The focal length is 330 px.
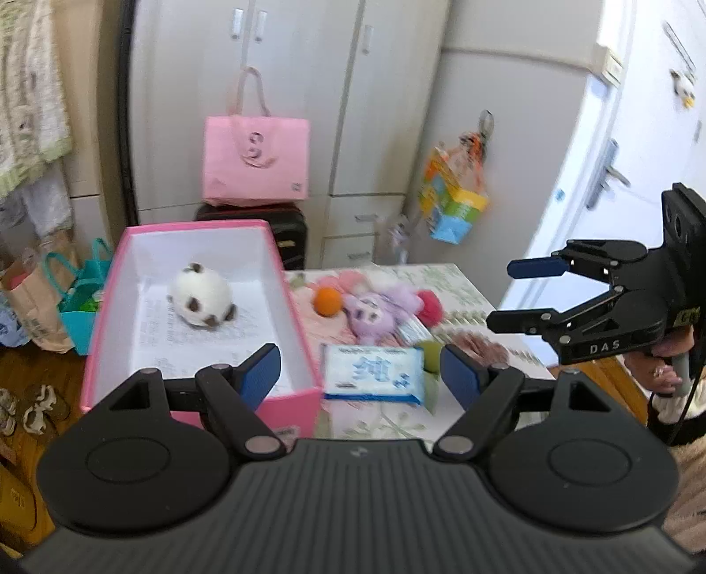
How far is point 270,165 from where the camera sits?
0.913 meters

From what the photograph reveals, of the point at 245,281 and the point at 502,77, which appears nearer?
the point at 245,281

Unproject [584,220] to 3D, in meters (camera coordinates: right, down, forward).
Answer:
(0.678, -0.156, 0.805)

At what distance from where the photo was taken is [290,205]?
103.9cm

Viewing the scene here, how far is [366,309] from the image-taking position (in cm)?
45.5

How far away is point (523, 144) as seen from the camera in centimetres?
79.0

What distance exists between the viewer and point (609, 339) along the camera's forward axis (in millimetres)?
146

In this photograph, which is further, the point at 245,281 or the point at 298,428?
the point at 245,281

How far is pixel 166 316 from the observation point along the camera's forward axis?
1.318 ft

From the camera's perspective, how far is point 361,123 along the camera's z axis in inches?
42.72

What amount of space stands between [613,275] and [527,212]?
0.699 m

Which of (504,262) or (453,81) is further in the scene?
(453,81)

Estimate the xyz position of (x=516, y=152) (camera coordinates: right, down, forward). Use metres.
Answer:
(0.454, -0.342, 0.815)

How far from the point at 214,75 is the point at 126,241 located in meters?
0.699

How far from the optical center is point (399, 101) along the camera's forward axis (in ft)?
3.570

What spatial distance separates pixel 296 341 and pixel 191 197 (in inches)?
34.62

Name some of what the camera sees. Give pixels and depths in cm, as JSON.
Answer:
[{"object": "purple plush", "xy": [375, 316], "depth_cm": 44.6}, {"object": "orange ball", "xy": [328, 301], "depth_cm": 46.6}, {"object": "pink box", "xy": [289, 309], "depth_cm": 33.4}, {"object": "table", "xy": [477, 300], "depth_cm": 58.7}, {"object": "tissue pack", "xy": [371, 369], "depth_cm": 38.2}, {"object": "white panda plush", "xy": [201, 297], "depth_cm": 36.0}]

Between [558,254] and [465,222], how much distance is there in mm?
751
